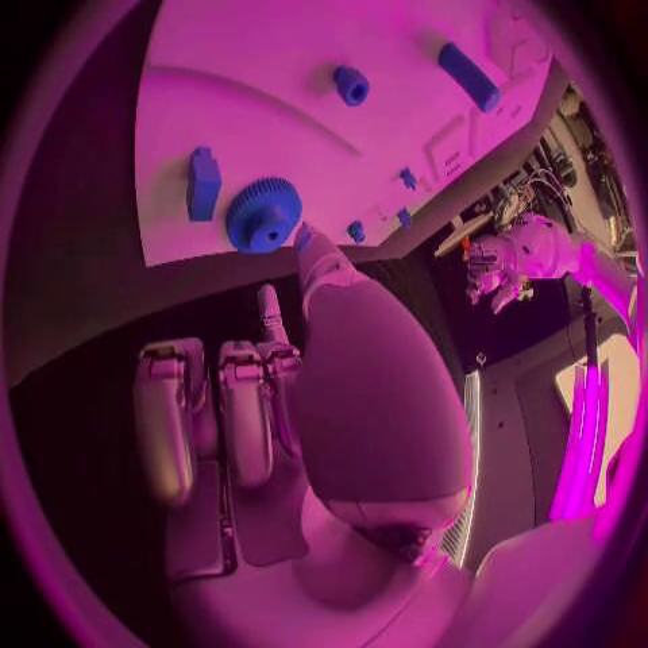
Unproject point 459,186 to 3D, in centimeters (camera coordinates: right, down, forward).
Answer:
(29.1, -22.7, 27.2)

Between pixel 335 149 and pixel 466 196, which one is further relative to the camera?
pixel 466 196

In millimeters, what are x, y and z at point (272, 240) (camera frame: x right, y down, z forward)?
(-36, -51, 132)

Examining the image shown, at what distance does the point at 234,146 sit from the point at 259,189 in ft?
0.101

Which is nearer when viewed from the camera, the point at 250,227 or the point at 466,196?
the point at 250,227

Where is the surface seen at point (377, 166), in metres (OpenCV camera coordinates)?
(0.055, -0.118, 0.143)

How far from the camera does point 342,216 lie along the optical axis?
7.86 inches

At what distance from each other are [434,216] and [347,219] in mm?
332

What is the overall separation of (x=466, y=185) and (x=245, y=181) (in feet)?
1.457

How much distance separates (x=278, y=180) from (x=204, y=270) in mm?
107

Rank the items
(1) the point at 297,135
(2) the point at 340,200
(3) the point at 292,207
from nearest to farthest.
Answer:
(1) the point at 297,135
(3) the point at 292,207
(2) the point at 340,200

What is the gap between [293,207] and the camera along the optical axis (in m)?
0.124

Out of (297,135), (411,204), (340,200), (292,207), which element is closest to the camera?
(297,135)

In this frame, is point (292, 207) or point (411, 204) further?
point (411, 204)

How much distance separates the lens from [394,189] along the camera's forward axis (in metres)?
0.194

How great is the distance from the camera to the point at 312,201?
152 millimetres

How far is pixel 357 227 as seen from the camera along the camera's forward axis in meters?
0.221

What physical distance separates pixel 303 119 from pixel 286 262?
176mm

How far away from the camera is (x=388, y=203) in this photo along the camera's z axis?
0.220 meters

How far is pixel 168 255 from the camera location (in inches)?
4.29

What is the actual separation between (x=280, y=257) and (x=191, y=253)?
0.388 feet

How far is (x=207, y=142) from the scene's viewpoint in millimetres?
64

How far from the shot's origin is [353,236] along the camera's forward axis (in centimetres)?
23.0
